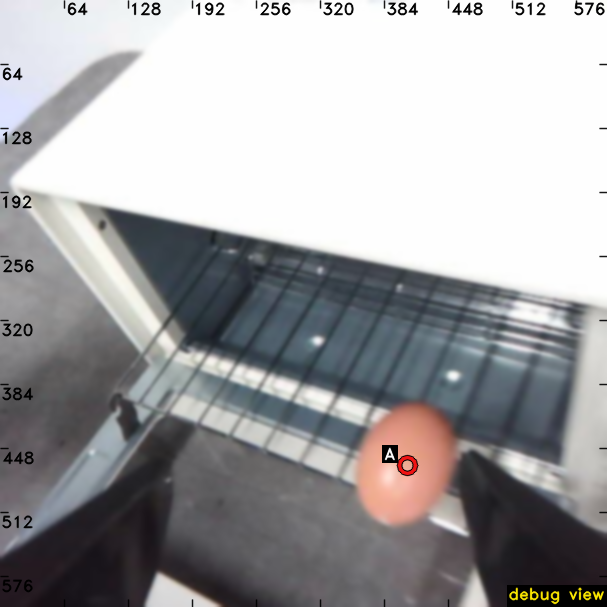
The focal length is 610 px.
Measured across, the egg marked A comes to 63mm.
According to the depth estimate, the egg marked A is 293mm from the camera.
